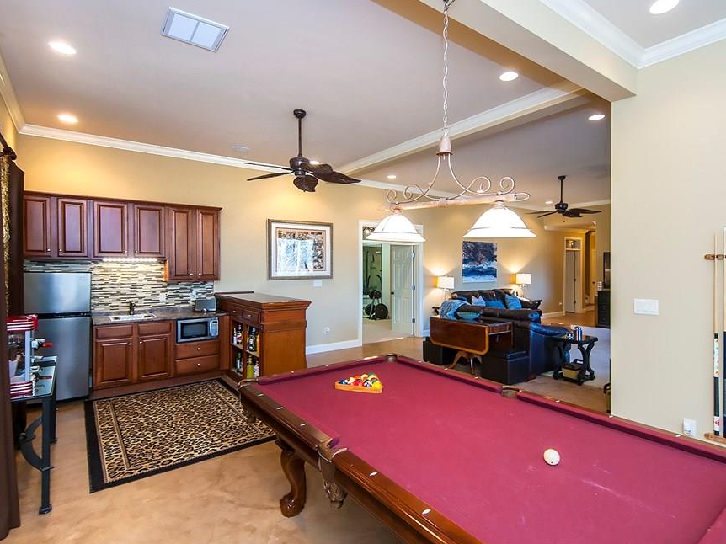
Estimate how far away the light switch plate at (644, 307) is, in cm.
313.0
